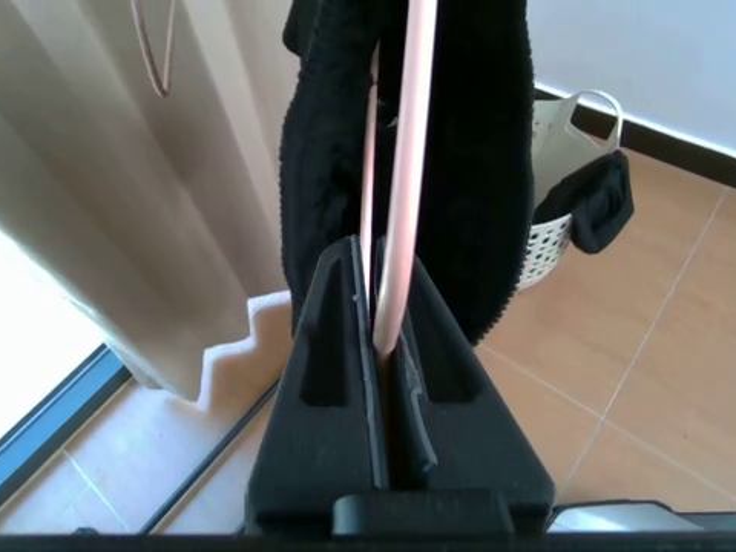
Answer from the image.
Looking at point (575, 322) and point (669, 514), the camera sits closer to point (669, 514).
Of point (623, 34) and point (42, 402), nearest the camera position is point (42, 402).
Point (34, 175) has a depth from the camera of 66.1 cm.
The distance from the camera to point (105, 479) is 108.8 cm.
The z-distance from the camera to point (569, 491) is 102.5 cm.
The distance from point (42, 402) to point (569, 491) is 120.0 cm.
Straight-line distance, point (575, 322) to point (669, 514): 50.7 cm.
